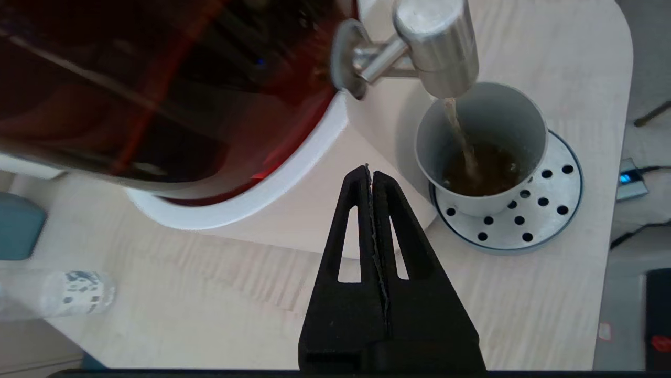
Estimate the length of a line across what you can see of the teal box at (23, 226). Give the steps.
Actual size ~ 13.6 cm
Edges: (23, 197), (23, 259)
Size in pixels = 259 - 197 = 62 px
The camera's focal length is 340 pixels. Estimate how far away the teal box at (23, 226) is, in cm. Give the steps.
Distance from the camera = focal length * actual size / size in pixels = 340 * 13.6 / 62 = 74.6 cm
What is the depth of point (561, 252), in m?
0.302
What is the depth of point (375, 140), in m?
0.189
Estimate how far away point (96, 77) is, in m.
0.107
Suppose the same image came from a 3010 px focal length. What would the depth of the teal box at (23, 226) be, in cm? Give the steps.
Distance from the camera = focal length * actual size / size in pixels = 3010 * 13.6 / 62 = 660.3 cm
